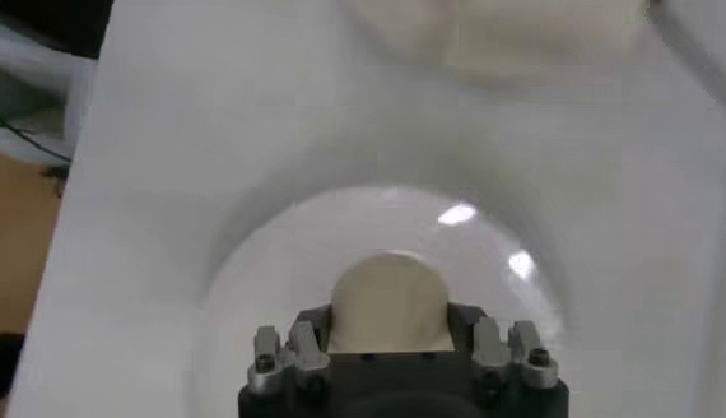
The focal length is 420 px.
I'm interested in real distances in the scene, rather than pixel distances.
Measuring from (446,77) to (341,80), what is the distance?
9.5cm

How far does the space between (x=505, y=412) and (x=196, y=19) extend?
373mm

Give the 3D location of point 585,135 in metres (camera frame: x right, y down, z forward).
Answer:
(0.210, -0.069, 0.390)

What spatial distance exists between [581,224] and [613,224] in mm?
33

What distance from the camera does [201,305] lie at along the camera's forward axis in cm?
32.2

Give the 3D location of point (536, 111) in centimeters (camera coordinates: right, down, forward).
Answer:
(16.2, -9.1, 38.7)

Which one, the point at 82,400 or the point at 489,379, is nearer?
the point at 489,379

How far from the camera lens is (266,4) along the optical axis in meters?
0.37

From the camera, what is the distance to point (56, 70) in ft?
2.77

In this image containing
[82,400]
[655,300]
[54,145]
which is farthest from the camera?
[54,145]

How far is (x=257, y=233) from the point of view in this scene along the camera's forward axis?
1.080 feet

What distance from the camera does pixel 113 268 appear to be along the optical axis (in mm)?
344

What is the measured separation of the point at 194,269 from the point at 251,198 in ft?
0.25

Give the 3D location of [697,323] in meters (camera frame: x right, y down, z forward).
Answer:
(0.324, 0.110, 0.386)

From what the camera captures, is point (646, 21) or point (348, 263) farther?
point (646, 21)

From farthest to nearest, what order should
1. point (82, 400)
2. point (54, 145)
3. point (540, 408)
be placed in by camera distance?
point (54, 145) → point (82, 400) → point (540, 408)

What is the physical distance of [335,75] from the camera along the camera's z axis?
37.2cm

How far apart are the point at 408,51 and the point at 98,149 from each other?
27.3 cm

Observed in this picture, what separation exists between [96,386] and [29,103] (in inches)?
33.84

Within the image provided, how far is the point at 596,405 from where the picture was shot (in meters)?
0.37

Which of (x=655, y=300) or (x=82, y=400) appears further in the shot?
(x=655, y=300)

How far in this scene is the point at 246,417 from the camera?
0.455ft

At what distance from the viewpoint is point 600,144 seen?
1.281ft
